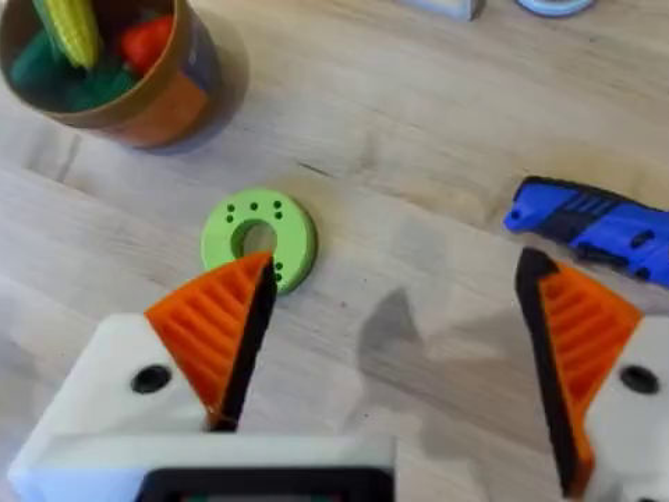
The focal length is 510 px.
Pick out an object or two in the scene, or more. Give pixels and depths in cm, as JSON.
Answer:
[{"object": "blue screwdriver", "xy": [657, 251], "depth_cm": 31.7}]

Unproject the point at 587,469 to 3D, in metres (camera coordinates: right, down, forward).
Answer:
(0.061, 0.053, 0.118)

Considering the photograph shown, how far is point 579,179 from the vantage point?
37.5 cm

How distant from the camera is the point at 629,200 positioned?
337mm

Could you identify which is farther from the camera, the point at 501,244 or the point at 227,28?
the point at 227,28

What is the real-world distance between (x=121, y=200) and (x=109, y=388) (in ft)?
1.136

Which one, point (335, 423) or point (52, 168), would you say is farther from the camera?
point (52, 168)

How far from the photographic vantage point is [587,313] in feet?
0.531

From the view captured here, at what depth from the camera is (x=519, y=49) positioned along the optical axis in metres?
0.401

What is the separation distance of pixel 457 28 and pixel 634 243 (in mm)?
226

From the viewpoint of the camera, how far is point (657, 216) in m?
0.325

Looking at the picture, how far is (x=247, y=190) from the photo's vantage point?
412 millimetres

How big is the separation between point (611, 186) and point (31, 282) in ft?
1.589

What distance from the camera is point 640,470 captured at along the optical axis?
0.357ft

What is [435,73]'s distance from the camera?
414mm

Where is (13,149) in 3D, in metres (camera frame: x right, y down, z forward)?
(-0.290, -0.092, 0.491)

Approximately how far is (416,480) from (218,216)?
0.250 m

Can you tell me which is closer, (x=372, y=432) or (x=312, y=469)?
(x=312, y=469)
